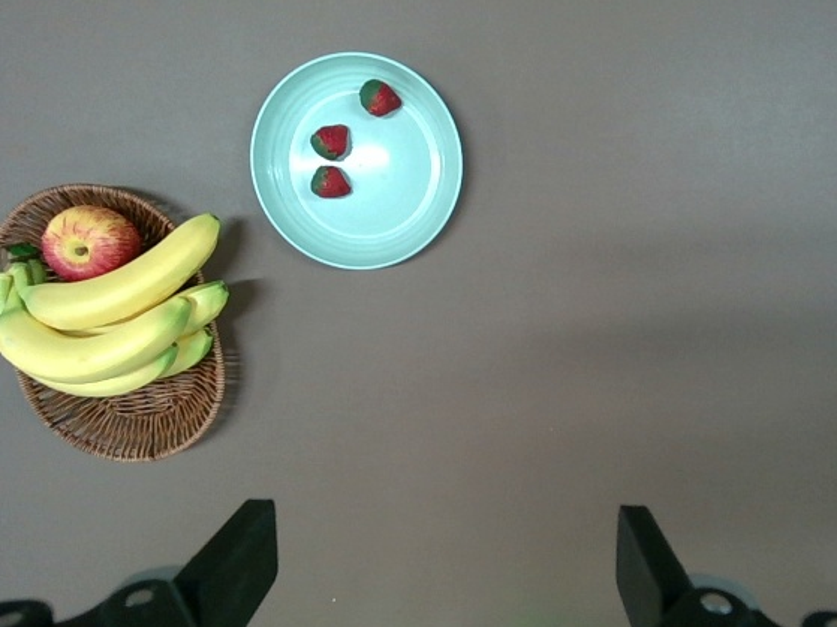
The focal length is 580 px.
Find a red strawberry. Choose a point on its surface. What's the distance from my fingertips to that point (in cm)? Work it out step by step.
Where the fingertips would meet: pixel (447, 536), depth: about 16.4 cm
Red strawberry: pixel (378, 98), depth: about 52.6 cm
Ahead = object depth - fingertip depth = 52.6 - 16.4 = 36.2 cm
Right of the fingertips: about -8.6 cm
Down from the fingertips: about -26.2 cm
Total distance = sqrt(ahead^2 + right^2 + down^2) = sqrt(36.2^2 + (-8.6)^2 + (-26.2)^2) = 45.5 cm
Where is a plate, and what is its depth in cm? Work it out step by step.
Position in the image: (400, 165)
Opposite edges: (356, 53), (356, 268)
Size in pixels = 268 - 53 = 215 px
True size: about 19.8 cm
Distance from the camera = focal length * true size / size in pixels = 580 * 19.8 / 215 = 53.4 cm
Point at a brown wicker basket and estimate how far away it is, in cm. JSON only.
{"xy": [154, 422], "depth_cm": 60.5}
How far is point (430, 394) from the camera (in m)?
0.62
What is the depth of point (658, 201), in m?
0.58
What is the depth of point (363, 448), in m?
0.63
